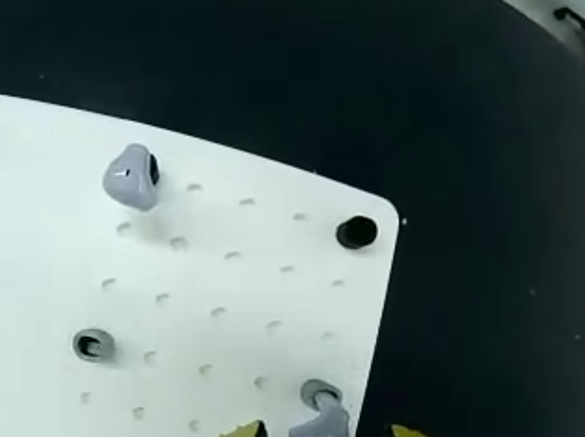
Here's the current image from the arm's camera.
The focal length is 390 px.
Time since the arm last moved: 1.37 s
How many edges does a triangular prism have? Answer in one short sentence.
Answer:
A triangular prism has nine edges.
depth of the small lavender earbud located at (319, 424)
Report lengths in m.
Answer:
~0.100 m
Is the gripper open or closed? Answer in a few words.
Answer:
It is open.
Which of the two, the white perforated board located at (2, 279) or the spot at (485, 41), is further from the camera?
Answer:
The spot at (485, 41)
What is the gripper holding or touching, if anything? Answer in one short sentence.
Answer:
It doesn't appear to be touching anything in view.
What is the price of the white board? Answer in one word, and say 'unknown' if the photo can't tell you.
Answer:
Unknown
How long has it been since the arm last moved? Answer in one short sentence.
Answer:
It has been 1.37 s since the arm last moved.
